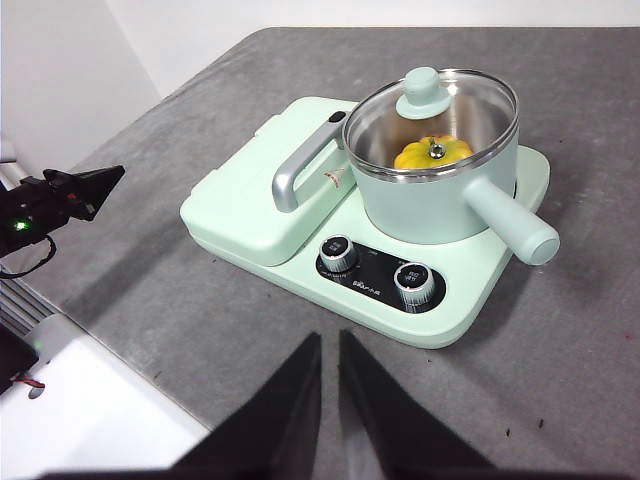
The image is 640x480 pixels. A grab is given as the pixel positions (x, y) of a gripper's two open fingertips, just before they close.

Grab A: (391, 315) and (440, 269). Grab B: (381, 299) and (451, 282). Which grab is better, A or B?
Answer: B

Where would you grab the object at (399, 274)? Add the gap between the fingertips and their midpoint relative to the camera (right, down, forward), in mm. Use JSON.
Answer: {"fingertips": [[384, 292], [446, 280]], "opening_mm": 54, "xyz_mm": [77, 42, 396]}

